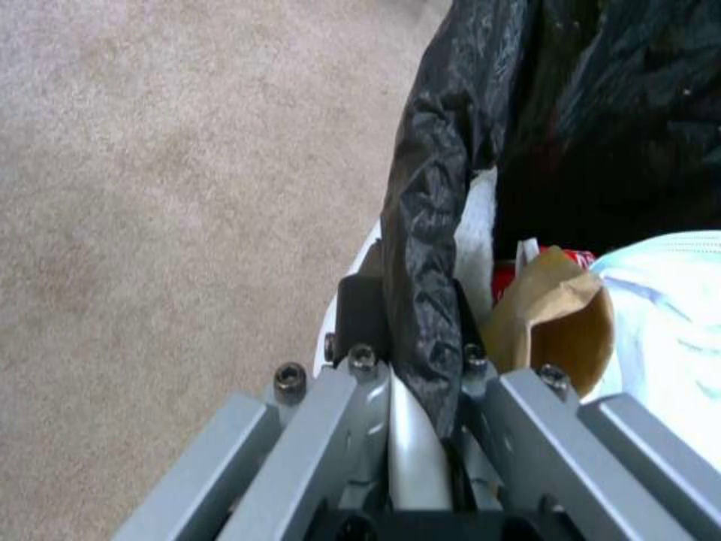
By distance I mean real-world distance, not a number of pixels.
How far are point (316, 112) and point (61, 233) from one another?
42.1 centimetres

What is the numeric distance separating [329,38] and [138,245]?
53.8cm

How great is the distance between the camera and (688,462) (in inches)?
2.62

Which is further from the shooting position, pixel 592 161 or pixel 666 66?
pixel 592 161

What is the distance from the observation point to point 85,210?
0.449 m

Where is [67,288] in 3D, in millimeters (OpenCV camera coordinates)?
(-327, 17, 407)

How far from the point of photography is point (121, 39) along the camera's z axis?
582 millimetres

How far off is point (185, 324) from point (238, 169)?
8.09 inches

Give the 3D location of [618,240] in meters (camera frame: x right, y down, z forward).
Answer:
(0.149, -0.012, 0.212)

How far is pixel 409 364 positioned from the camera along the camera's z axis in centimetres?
8.9

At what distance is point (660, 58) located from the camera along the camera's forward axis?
0.167 m

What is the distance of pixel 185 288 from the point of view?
18.05 inches

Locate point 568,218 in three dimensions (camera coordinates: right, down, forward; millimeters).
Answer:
(121, -22, 214)

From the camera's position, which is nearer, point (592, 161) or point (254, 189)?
point (592, 161)

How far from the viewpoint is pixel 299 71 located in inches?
28.28

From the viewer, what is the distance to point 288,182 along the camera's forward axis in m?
0.594

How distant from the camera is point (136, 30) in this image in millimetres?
600

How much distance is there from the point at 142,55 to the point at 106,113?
11.2cm

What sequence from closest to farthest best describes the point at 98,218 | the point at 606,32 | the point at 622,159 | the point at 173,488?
the point at 173,488 < the point at 606,32 < the point at 622,159 < the point at 98,218

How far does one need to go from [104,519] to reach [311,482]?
0.396m

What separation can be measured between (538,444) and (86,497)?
0.425m

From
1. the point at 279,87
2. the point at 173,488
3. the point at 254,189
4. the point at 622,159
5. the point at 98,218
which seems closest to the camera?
the point at 173,488

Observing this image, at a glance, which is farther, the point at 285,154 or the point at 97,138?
the point at 285,154
